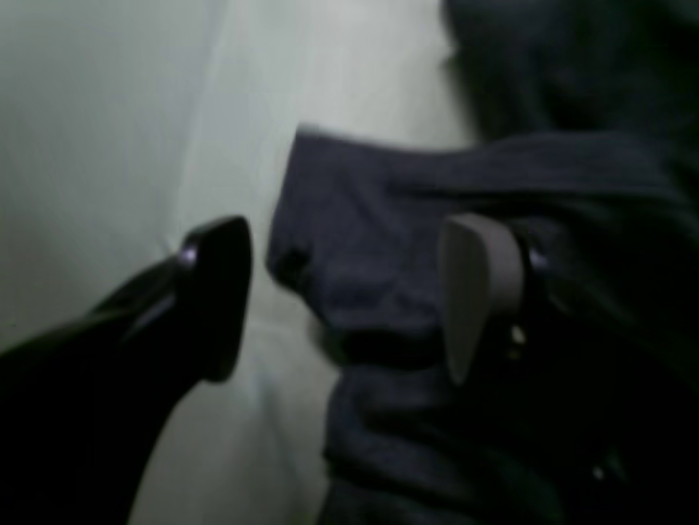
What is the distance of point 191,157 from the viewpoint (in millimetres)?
207

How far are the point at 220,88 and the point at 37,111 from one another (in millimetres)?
105

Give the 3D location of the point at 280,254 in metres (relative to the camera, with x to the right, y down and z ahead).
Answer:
(-0.031, -0.004, 0.176)

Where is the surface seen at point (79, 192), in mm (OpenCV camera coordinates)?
(-139, -36, 203)

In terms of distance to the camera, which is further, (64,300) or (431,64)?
(431,64)

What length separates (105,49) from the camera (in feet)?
0.774

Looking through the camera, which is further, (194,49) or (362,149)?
(194,49)

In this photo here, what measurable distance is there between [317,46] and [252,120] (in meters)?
0.061

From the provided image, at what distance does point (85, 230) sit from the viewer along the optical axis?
0.640 ft

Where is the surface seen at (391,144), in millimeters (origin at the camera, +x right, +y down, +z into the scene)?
(22, -61, 205)

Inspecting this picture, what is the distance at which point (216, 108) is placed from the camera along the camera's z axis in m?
0.217

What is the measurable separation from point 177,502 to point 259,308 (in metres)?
0.083

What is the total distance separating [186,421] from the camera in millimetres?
166

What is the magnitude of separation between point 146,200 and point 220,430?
0.117m

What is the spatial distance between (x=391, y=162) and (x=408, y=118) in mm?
38

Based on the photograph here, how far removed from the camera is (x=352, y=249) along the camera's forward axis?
0.576 ft

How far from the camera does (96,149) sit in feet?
0.692

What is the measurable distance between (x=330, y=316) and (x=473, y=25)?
0.179 meters

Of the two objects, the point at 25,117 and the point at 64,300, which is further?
the point at 25,117

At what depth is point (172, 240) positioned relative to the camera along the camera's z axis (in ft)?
0.629

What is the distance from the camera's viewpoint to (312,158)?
197 mm
